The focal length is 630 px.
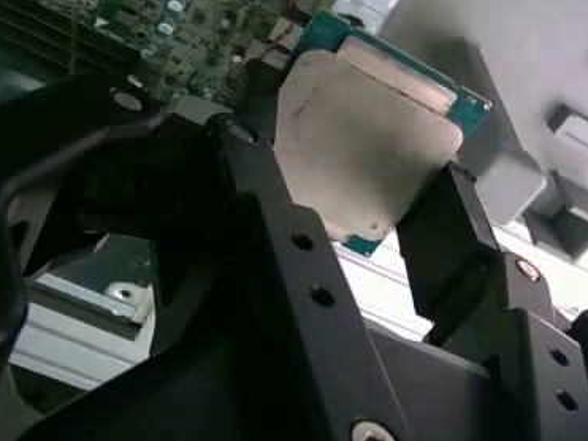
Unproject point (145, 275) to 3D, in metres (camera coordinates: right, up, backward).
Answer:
(-0.066, -0.024, -0.285)

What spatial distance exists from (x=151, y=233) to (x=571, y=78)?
1.100 ft

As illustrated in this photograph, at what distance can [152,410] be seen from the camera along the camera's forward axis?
0.068m

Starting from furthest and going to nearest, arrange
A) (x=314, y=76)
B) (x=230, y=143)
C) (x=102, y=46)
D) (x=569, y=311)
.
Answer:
(x=569, y=311) → (x=102, y=46) → (x=314, y=76) → (x=230, y=143)

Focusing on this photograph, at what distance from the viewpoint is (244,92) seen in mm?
135

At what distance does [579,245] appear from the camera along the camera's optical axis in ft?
1.320

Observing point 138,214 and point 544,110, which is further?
point 544,110

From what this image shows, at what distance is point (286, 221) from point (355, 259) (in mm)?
384

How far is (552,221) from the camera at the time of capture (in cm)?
43.0

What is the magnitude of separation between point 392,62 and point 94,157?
69 mm

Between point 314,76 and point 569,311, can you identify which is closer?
point 314,76

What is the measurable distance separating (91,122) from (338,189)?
2.80 inches

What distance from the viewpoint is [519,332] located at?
0.100m

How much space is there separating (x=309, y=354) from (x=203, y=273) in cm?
3.2

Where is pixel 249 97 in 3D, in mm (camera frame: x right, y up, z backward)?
(-9, 26, -133)

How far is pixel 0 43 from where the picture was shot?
369 millimetres

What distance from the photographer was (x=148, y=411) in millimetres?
67

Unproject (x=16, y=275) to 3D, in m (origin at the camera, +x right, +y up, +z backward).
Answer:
(-0.030, -0.006, -0.069)

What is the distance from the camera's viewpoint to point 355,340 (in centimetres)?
7.7

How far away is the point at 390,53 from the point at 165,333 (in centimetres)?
7.7

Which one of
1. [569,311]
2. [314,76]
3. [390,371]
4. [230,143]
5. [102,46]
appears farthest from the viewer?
[569,311]

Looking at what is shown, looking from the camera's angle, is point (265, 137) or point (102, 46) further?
point (102, 46)

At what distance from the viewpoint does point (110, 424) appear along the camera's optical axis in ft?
0.210
